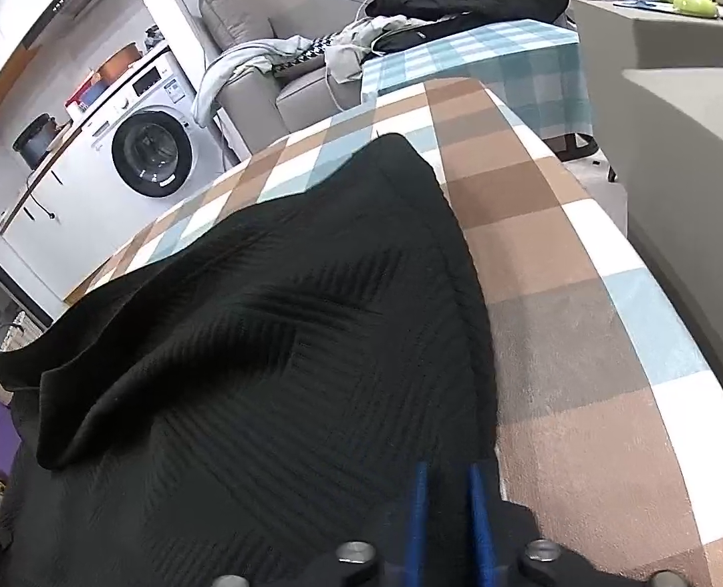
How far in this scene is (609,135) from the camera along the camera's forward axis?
2.375 feet

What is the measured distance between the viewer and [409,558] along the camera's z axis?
0.07 metres

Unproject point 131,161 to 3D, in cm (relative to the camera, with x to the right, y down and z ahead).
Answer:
(-132.0, -80.1, 198.5)

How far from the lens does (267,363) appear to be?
207 mm

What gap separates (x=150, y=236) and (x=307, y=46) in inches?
61.71

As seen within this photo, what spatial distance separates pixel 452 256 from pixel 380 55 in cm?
153.9

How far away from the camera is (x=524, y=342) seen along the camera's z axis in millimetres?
172

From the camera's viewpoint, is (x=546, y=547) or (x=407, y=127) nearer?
(x=546, y=547)

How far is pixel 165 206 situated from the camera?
2.29m

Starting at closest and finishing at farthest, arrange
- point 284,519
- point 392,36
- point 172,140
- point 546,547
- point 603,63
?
1. point 546,547
2. point 284,519
3. point 603,63
4. point 392,36
5. point 172,140

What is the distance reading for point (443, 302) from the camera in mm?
176

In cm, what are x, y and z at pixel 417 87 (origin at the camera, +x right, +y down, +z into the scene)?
(6.3, -29.3, 52.1)

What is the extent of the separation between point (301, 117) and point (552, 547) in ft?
6.21

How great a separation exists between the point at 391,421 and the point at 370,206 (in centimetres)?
14.8

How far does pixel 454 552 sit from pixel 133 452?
0.22 m

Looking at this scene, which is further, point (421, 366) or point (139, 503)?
point (139, 503)

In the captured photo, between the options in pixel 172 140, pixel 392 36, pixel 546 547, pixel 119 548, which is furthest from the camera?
pixel 172 140

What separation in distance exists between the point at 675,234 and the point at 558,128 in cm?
91.2

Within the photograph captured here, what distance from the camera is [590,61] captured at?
26.73 inches

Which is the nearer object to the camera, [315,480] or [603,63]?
[315,480]

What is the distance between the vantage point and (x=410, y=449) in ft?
0.45

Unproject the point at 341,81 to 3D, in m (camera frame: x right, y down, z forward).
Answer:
(-0.123, -0.898, 1.559)

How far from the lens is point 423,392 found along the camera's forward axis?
151 millimetres
